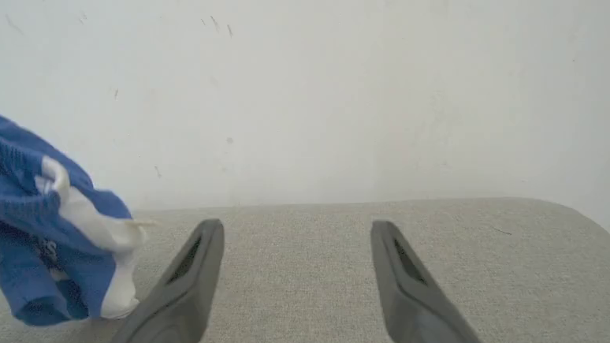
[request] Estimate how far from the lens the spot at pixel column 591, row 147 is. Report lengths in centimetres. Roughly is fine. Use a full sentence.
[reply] In this image, the depth of the spot at pixel column 591, row 147 is roughly 55 cm.
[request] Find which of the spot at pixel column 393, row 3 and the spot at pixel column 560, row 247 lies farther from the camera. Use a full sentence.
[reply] Of the spot at pixel column 393, row 3 and the spot at pixel column 560, row 247, the more distant from the viewpoint is the spot at pixel column 393, row 3.
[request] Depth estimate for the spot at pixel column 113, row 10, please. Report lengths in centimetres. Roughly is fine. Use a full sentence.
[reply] Measured from the camera, the spot at pixel column 113, row 10 is 52 cm away.
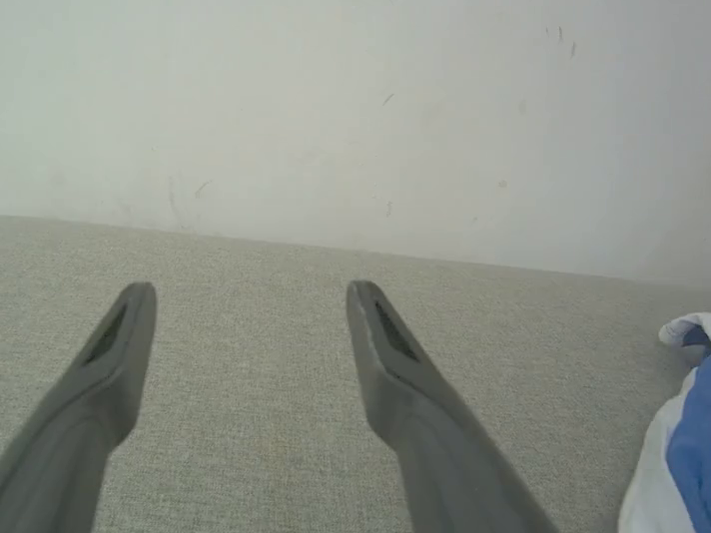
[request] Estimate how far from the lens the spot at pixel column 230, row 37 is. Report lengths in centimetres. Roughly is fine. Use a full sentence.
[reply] In this image, the depth of the spot at pixel column 230, row 37 is roughly 50 cm.
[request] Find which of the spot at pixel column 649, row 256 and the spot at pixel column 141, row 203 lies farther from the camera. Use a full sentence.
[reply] Of the spot at pixel column 649, row 256 and the spot at pixel column 141, row 203, the more distant from the viewpoint is the spot at pixel column 649, row 256.
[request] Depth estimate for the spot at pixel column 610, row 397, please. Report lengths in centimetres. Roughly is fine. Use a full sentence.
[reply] Measured from the camera, the spot at pixel column 610, row 397 is 33 cm away.
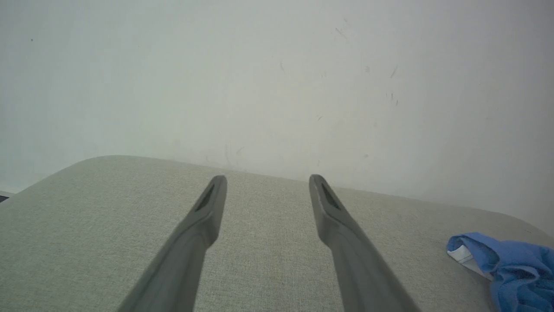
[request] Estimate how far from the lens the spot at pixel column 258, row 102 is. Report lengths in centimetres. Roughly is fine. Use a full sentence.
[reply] In this image, the depth of the spot at pixel column 258, row 102 is roughly 56 cm.
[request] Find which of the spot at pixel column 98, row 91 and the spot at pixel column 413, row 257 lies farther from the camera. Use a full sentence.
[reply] Of the spot at pixel column 98, row 91 and the spot at pixel column 413, row 257, the more distant from the viewpoint is the spot at pixel column 98, row 91.
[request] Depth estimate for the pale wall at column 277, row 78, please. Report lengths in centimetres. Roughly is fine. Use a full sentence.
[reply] Measured from the camera, the pale wall at column 277, row 78 is 53 cm away.
